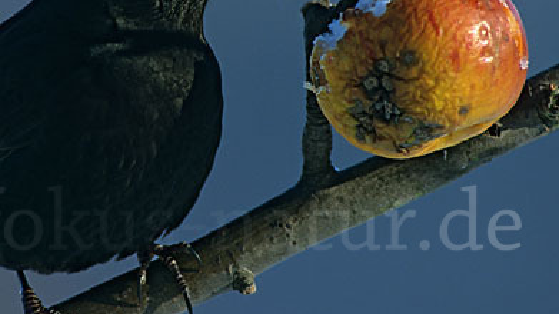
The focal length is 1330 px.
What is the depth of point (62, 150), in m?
0.458
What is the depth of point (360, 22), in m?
0.387
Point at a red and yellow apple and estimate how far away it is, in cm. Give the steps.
Pixel: (419, 64)
Edges: (319, 102), (522, 27)
Size in pixels = sqrt((522 - 319)**2 + (102 - 27)**2) = 216 px
True size ~ 6.2 cm
Distance from the camera = focal length * true size / size in pixels = 1330 * 6.2 / 216 = 38.2 cm
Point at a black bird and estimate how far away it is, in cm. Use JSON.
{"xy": [66, 124], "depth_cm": 45.9}
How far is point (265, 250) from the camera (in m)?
0.456
